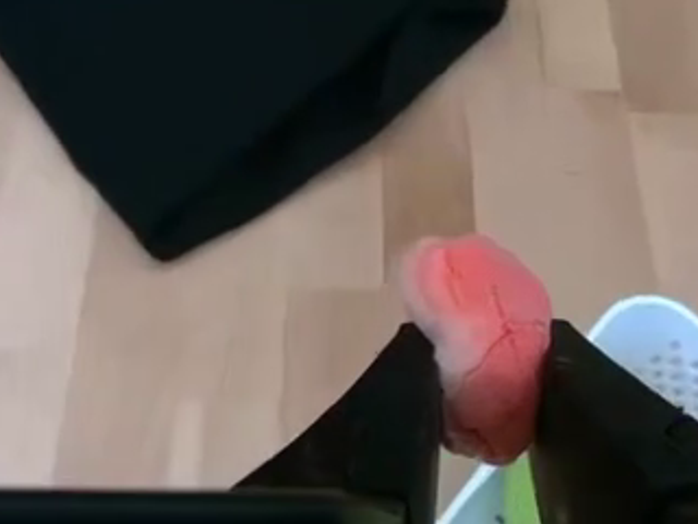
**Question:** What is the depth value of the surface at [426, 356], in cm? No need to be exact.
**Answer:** Roughly 9 centimeters.

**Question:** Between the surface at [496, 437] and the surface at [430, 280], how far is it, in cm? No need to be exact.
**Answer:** ~2 centimeters

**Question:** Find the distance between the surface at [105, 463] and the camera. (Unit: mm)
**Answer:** 313 millimeters, roughly.

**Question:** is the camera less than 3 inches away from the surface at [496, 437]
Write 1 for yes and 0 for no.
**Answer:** 0

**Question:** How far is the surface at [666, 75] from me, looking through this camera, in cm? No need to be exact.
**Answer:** Roughly 40 centimeters.

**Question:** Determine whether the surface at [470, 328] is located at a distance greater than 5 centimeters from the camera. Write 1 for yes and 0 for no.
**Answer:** 1

